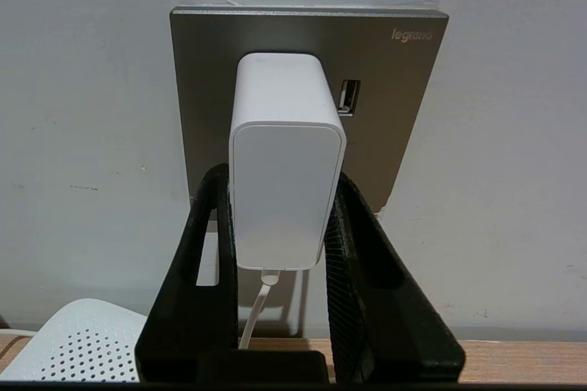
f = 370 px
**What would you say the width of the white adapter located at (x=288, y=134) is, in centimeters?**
around 2.8 centimeters

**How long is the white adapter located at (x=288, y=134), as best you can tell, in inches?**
around 2.7 inches

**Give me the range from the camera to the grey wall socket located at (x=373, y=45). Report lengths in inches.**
around 4.7 inches

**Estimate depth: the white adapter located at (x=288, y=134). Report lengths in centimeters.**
around 8.8 centimeters

